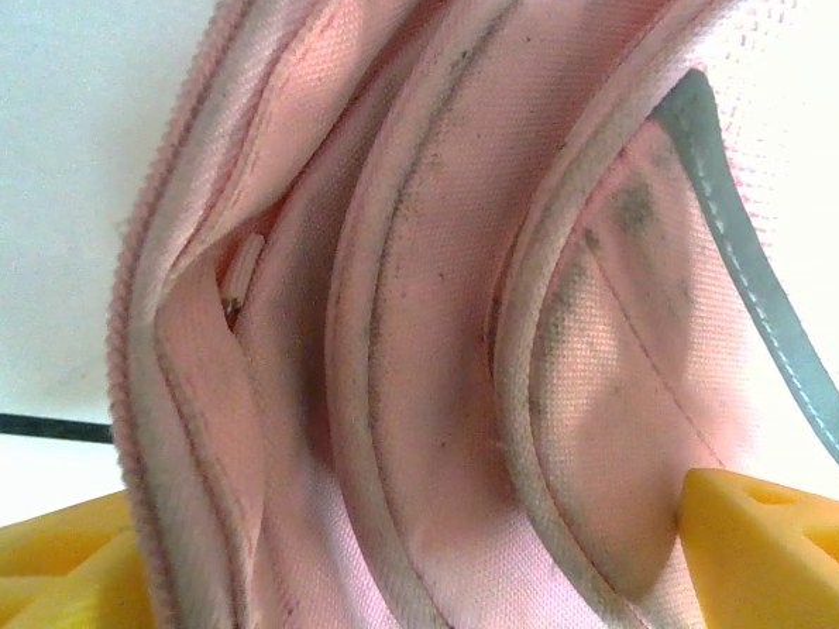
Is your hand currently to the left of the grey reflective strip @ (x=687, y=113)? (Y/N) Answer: Y
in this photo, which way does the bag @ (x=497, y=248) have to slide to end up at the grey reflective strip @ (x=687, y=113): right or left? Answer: right
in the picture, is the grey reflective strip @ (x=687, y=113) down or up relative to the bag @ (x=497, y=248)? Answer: up
